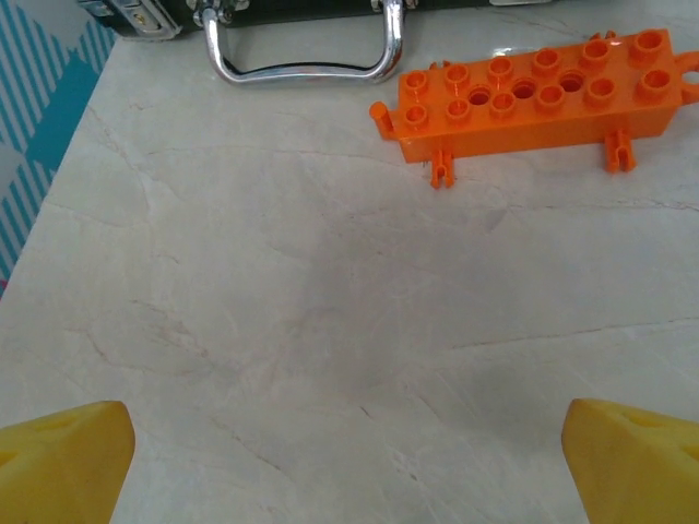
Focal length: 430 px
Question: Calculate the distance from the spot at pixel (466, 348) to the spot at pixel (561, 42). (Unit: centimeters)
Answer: Roughly 13.7 cm

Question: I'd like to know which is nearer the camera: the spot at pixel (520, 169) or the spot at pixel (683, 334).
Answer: The spot at pixel (683, 334)

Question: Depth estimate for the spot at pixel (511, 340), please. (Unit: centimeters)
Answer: Roughly 15.3 cm

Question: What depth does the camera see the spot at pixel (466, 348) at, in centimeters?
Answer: Roughly 15.7 cm

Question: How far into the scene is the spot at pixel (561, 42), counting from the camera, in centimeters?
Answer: Roughly 18.1 cm

